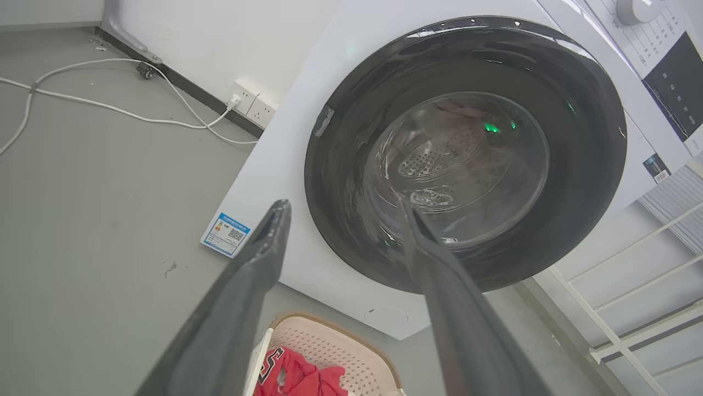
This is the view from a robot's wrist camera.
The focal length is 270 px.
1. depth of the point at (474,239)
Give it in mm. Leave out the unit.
527
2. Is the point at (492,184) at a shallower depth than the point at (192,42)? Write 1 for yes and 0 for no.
1
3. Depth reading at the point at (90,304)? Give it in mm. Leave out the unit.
448
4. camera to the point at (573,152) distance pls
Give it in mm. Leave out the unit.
396
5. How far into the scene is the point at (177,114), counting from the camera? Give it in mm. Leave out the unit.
950
